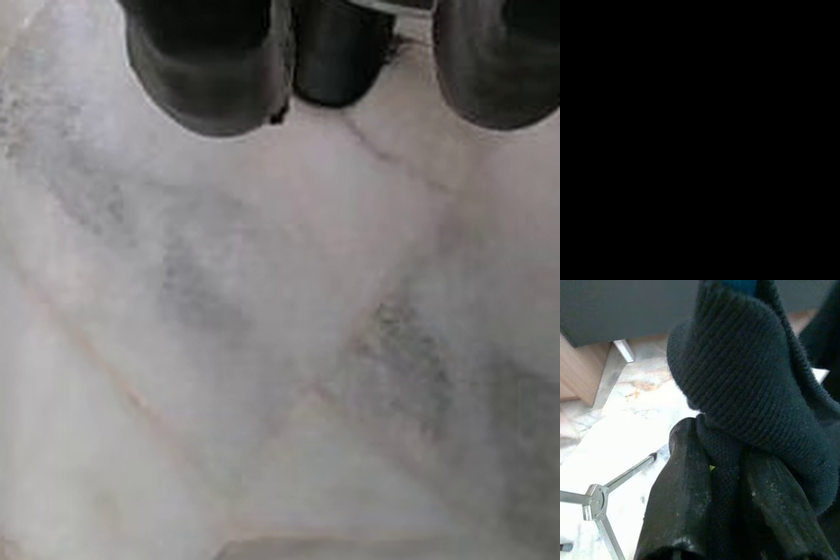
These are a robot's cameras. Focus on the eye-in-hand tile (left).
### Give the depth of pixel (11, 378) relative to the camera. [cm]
61.0 centimeters.

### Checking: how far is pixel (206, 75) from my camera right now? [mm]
83 millimeters.

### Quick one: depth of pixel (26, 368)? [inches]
24.0 inches.

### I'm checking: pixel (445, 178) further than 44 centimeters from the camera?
Yes.

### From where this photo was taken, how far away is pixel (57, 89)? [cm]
60.2 centimeters.

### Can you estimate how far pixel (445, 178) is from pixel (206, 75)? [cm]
53.6 centimeters.

